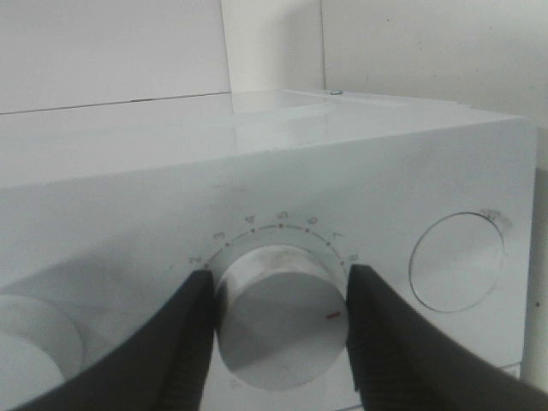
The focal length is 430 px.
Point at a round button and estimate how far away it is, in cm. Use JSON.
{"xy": [454, 270], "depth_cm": 14.0}
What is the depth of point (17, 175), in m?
0.115
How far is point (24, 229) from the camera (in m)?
0.110
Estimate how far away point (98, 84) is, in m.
0.699
